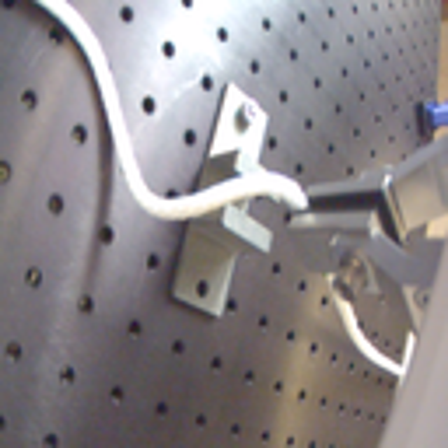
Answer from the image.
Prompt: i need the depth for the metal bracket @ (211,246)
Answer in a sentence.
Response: From the lens, the metal bracket @ (211,246) is about 18.3 centimeters away.

